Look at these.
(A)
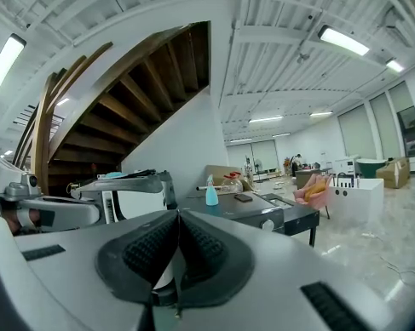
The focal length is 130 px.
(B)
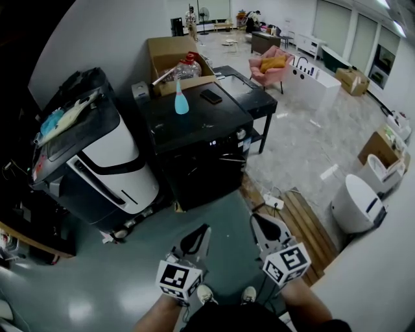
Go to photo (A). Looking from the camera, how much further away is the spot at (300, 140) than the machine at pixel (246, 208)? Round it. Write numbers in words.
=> four hundred forty-eight centimetres
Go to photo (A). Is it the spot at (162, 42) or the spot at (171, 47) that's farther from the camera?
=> the spot at (171, 47)
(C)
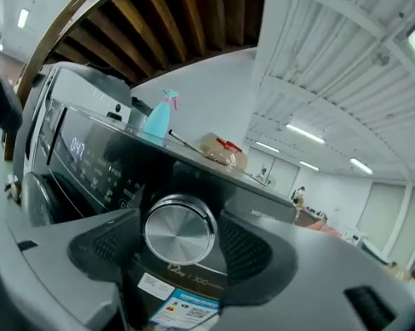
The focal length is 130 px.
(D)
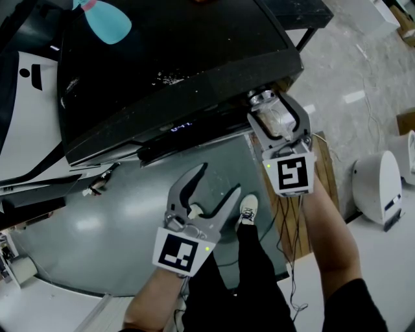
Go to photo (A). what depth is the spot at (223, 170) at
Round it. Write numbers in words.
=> two hundred twenty-three centimetres
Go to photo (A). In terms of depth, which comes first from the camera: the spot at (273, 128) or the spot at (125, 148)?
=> the spot at (125, 148)
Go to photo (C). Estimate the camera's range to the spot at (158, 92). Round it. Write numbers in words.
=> one hundred sixty-four centimetres
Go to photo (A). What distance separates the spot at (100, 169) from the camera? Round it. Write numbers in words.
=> one hundred seventy-eight centimetres
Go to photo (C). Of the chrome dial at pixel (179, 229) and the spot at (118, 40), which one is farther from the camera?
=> the spot at (118, 40)
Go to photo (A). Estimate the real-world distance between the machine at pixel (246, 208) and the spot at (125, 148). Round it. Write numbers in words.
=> two hundred nineteen centimetres
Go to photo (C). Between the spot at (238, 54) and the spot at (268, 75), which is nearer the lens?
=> the spot at (238, 54)
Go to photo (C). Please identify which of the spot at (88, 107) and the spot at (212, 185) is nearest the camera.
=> the spot at (212, 185)
